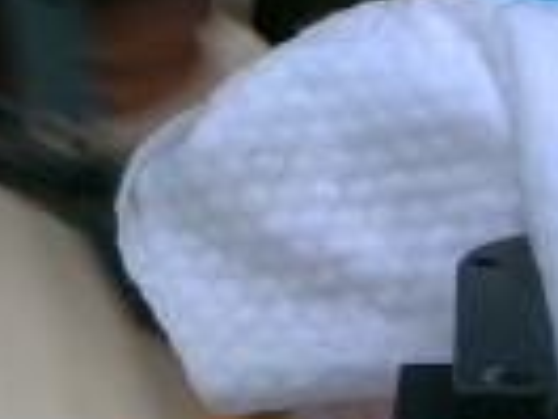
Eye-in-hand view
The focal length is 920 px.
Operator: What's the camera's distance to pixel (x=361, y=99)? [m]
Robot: Pixel (x=361, y=99) sits about 0.092 m away.
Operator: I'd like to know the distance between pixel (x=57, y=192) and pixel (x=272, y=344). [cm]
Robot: It comes to 5.8 cm.
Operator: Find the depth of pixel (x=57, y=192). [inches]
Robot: Depth: 5.5 in.
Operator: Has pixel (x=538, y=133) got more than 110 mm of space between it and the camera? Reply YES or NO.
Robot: NO
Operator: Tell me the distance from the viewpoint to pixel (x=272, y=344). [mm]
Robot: I'd say 94 mm.
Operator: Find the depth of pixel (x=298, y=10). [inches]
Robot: 7.9 in from the camera.
